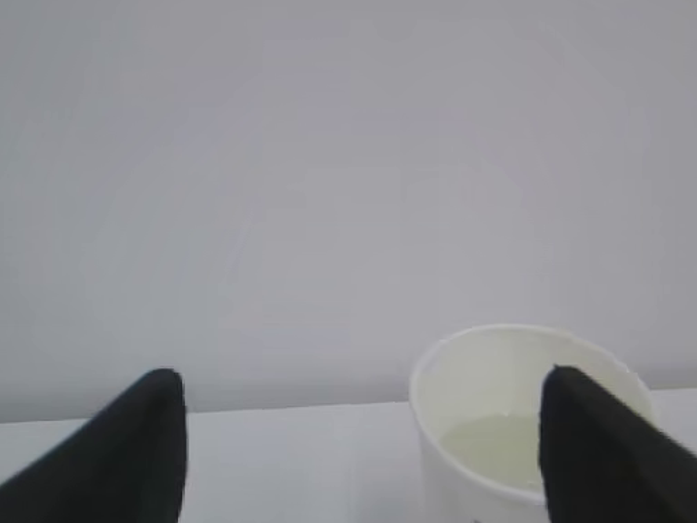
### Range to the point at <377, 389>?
I'd estimate 425mm.

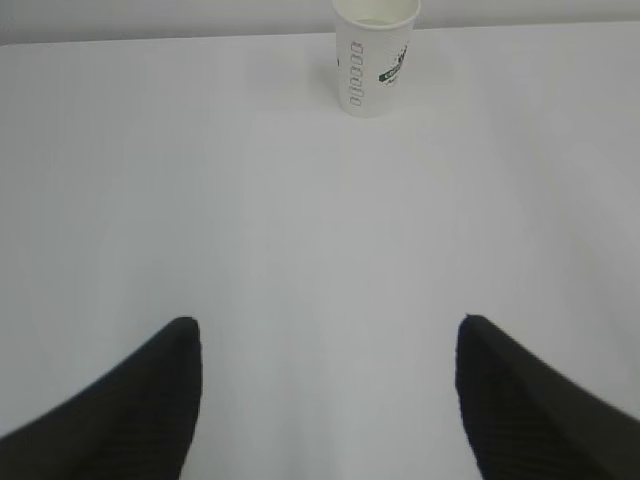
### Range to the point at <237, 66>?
I'd estimate 582mm.

